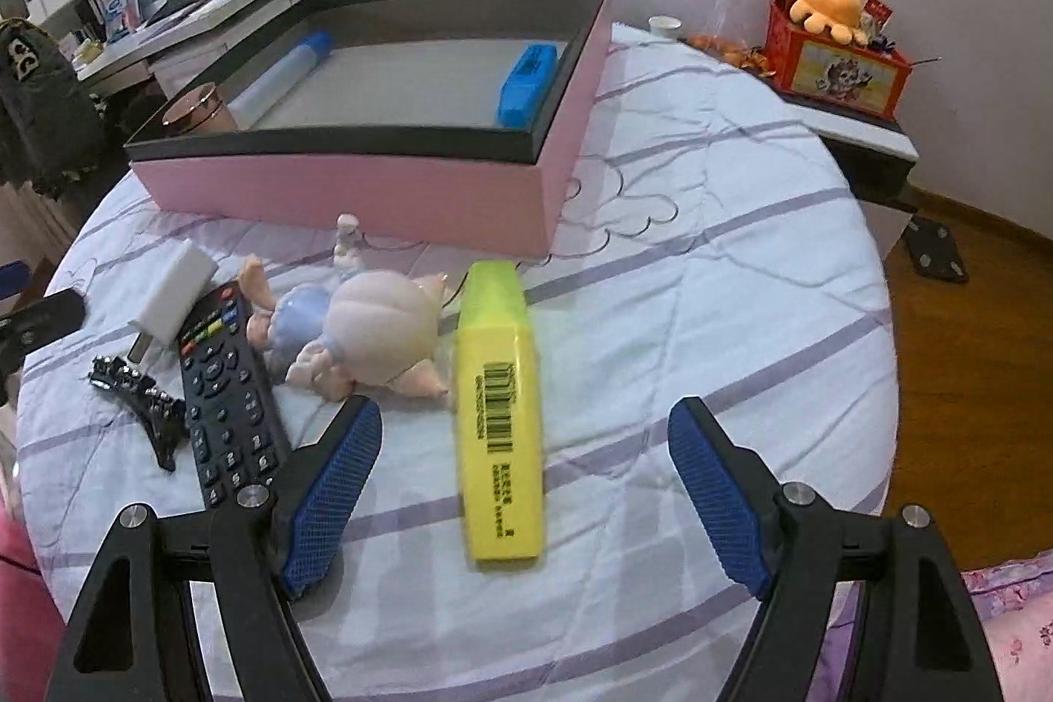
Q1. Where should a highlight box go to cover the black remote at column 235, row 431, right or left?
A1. left

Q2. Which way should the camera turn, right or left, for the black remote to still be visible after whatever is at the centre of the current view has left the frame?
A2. left

